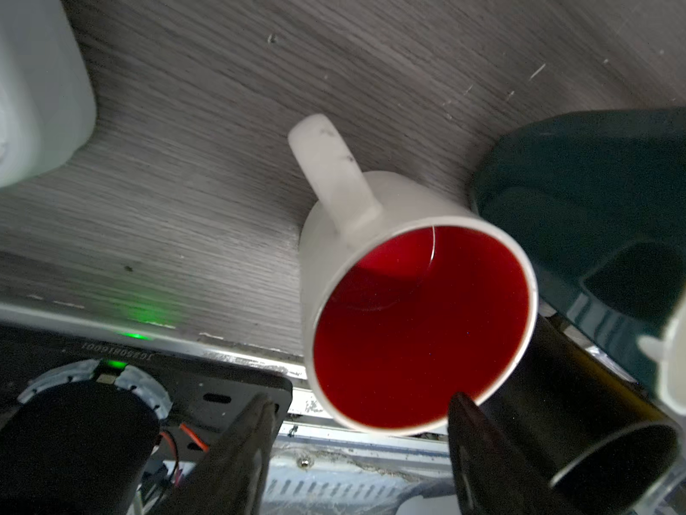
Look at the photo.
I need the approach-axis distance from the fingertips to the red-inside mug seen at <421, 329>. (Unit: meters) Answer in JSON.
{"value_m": 0.056}
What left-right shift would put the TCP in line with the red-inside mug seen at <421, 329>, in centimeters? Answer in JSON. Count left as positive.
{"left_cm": -3.5}
